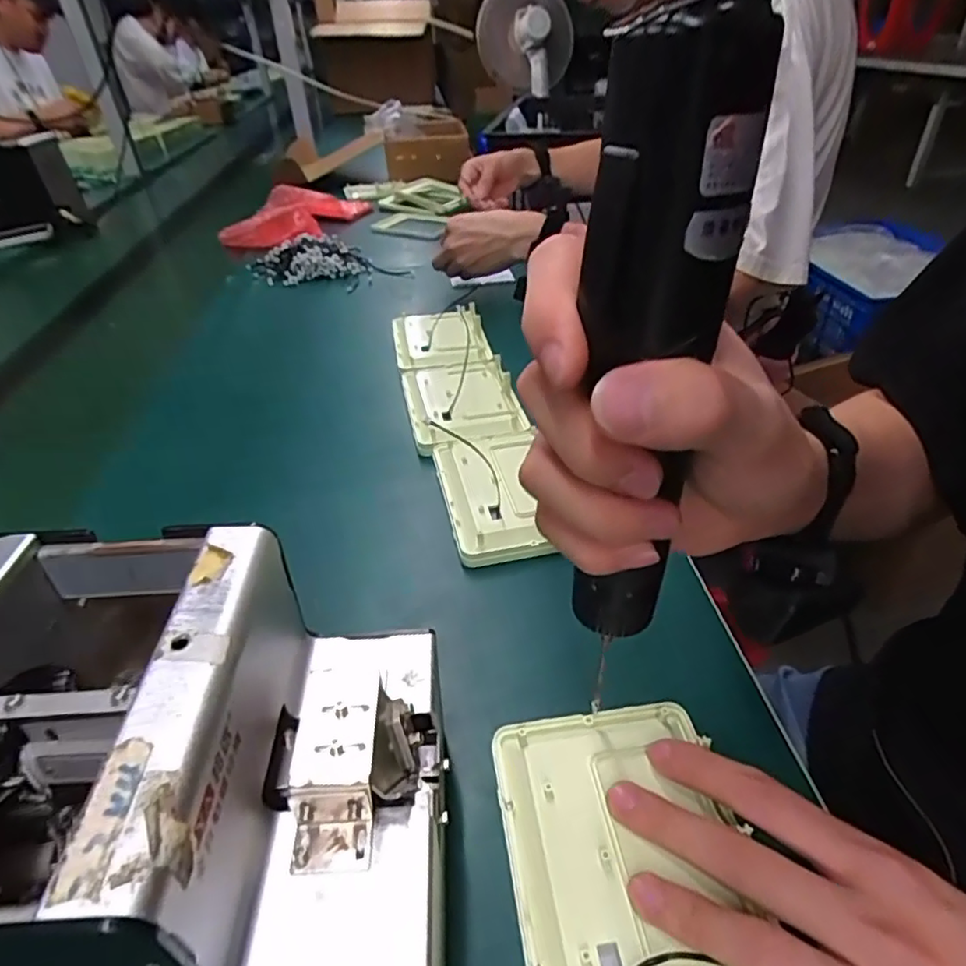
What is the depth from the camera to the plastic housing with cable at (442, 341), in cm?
66.1
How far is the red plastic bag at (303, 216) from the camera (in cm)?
108.2
